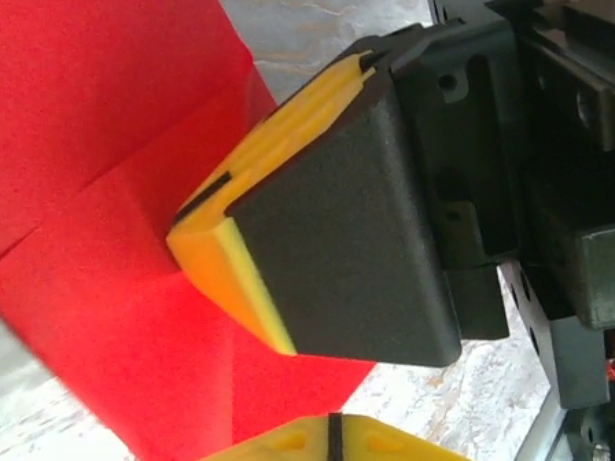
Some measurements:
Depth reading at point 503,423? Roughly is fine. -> About 26 cm.
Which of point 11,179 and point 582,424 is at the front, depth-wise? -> Point 11,179.
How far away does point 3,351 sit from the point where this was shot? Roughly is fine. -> About 11 cm.
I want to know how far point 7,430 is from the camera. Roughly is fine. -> About 11 cm.
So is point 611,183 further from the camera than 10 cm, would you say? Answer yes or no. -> No.
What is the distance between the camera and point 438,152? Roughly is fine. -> About 10 cm.
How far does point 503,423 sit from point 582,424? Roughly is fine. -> About 9 cm.
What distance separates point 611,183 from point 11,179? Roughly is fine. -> About 11 cm.
